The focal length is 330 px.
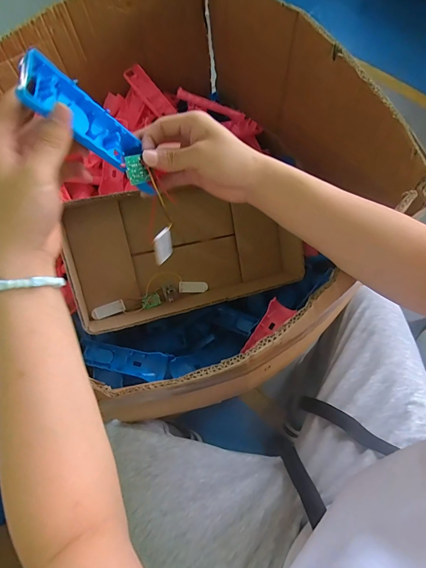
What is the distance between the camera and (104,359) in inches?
22.91

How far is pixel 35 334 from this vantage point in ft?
0.837

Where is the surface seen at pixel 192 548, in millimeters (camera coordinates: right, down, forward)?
(-25, 322, 405)

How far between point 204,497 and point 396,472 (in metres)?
0.254

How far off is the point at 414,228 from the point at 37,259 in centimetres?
34.9

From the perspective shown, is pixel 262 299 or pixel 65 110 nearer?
pixel 65 110

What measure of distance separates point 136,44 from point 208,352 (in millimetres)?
632

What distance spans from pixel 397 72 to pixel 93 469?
2.123m

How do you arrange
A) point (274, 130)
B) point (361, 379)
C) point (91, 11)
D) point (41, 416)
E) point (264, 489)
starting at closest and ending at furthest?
point (41, 416) < point (264, 489) < point (361, 379) < point (91, 11) < point (274, 130)

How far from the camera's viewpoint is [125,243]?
605 mm

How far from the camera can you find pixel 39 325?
0.260 metres

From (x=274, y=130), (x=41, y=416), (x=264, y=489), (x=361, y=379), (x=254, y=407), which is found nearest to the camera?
(x=41, y=416)

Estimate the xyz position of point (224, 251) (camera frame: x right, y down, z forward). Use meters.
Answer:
(0.022, -0.066, 0.676)

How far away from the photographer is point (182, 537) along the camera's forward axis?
1.358 feet

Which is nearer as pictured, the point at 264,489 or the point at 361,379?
the point at 264,489

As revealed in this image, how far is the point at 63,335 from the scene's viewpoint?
0.276 m

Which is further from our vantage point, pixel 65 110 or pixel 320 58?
pixel 320 58

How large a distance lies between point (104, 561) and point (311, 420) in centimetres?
37.5

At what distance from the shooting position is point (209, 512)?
1.419 ft

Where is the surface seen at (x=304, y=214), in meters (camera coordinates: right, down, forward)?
(0.094, -0.071, 0.341)

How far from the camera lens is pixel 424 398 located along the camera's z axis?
48.7cm

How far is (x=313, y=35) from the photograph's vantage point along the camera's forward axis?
516 millimetres

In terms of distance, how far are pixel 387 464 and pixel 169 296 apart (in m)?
0.426
